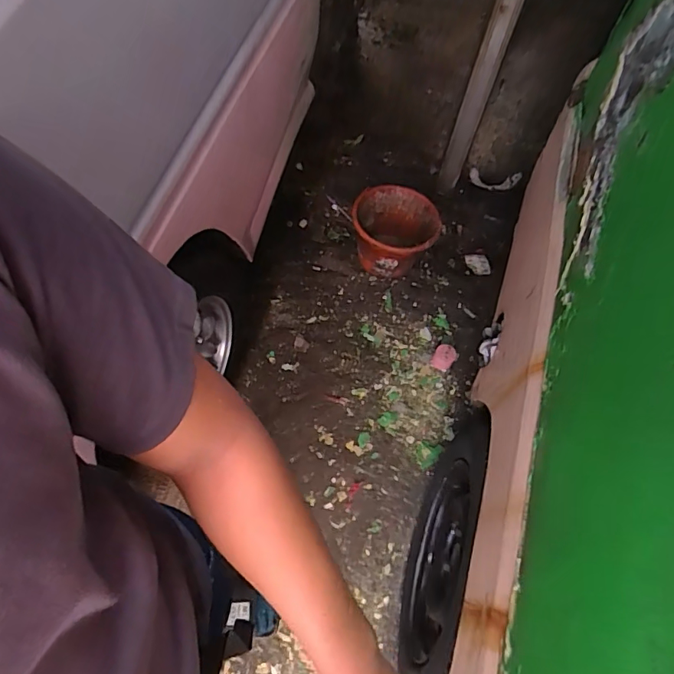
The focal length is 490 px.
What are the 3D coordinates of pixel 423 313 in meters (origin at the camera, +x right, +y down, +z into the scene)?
(0.271, -0.073, 1.525)

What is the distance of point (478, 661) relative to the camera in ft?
1.749

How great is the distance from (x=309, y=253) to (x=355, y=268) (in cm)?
16.0

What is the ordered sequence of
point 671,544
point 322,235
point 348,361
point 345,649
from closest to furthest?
1. point 671,544
2. point 345,649
3. point 348,361
4. point 322,235

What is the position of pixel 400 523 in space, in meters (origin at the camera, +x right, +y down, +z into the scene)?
(0.163, 0.474, 1.233)

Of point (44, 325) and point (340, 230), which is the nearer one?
point (44, 325)

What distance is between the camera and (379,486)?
1271 mm

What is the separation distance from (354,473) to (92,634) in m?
1.082

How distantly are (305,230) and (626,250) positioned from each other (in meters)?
1.232

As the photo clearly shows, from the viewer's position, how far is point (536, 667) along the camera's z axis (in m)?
0.428

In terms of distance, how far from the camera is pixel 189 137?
113.3cm

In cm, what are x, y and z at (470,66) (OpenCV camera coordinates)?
(39.7, -80.3, 144.0)

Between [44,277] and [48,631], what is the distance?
0.455 feet

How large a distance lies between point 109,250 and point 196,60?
975mm

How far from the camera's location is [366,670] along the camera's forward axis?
1.197 feet

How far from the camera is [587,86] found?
0.791 m

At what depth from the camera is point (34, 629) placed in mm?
181

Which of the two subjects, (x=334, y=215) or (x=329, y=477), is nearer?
(x=329, y=477)

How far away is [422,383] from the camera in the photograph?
4.642ft

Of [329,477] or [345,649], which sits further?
[329,477]

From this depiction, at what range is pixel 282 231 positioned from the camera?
1626 millimetres

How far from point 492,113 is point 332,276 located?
27.85 inches

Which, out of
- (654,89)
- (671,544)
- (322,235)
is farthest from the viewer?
(322,235)
